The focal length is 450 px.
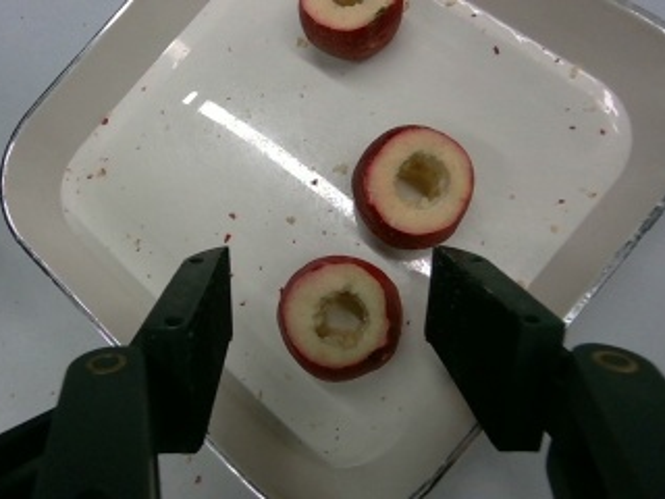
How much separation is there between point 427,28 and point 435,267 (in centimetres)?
7.6

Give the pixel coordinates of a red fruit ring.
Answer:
(341, 317)

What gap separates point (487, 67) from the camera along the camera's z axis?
13.5 cm

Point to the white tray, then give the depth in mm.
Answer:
(50,156), 138 mm

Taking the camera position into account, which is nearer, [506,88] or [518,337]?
[518,337]

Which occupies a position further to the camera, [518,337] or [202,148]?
[202,148]

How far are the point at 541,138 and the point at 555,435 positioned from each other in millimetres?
89

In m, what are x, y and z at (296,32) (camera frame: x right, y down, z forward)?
(-0.012, -0.069, 0.143)

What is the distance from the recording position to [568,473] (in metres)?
0.064

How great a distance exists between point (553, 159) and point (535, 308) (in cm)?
7.3

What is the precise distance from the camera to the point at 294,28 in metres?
0.143

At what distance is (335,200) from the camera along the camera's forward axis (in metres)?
0.132

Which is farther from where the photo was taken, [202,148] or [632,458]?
[202,148]

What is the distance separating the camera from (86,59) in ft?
0.431

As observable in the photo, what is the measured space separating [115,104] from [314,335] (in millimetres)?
104

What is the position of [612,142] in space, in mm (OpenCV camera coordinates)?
(75, -29, 129)

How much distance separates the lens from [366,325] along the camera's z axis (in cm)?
10.8

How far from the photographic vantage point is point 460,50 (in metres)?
0.137

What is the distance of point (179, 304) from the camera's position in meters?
0.072
